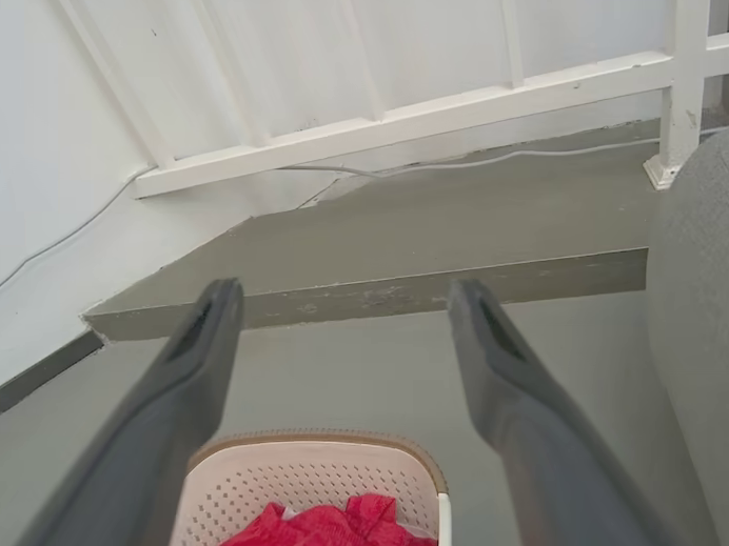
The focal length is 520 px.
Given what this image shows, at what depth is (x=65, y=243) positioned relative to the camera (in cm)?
87.2

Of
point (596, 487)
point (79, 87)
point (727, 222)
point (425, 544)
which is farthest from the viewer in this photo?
point (79, 87)

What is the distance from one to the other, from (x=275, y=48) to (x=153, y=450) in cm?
98.2

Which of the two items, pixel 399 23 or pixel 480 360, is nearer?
pixel 480 360

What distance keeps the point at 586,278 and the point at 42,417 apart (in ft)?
2.990

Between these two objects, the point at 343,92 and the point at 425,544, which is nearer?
the point at 425,544

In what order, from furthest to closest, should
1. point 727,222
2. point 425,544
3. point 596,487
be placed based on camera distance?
point 425,544, point 727,222, point 596,487

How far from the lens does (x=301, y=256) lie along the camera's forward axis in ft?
2.904

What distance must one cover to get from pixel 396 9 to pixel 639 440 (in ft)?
2.456

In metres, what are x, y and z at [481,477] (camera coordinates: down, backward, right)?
(0.222, -0.578, 0.128)

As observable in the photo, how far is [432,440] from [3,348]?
775mm

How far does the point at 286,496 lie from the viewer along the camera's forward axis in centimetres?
57.4

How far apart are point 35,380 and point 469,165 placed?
35.77 inches

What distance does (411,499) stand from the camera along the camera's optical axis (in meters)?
0.523

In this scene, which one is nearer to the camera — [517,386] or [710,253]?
[517,386]

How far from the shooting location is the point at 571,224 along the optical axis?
2.427 feet

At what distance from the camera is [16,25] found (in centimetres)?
70.7

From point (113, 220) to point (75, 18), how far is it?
34.0 centimetres

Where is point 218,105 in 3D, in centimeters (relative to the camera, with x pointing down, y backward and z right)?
(-31.0, -92.7, -26.7)

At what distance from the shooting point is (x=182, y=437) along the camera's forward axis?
0.078 m

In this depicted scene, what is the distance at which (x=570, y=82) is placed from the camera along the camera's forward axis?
26.73 inches

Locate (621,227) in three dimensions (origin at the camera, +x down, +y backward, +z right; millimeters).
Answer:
(-61, -707, 343)

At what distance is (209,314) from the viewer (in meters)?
0.096
